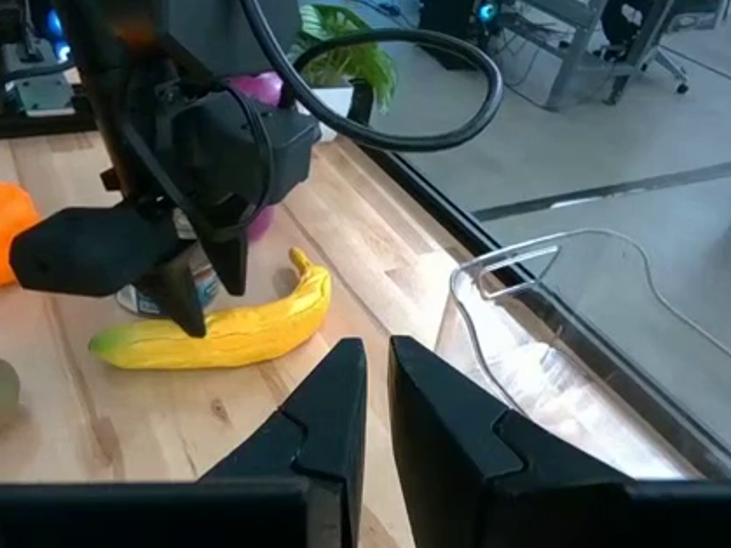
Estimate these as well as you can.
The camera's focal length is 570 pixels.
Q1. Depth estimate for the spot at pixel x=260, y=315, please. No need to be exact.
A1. 37 cm

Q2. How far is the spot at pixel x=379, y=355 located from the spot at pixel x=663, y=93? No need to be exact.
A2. 417 cm

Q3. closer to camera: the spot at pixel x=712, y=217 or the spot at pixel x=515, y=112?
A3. the spot at pixel x=712, y=217

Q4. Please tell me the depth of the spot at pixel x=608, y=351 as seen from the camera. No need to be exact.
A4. 45 cm

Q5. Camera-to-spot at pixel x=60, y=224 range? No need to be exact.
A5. 25 cm

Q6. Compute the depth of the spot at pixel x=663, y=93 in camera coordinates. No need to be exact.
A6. 386 cm

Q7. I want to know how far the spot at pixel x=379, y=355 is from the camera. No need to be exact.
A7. 42 cm

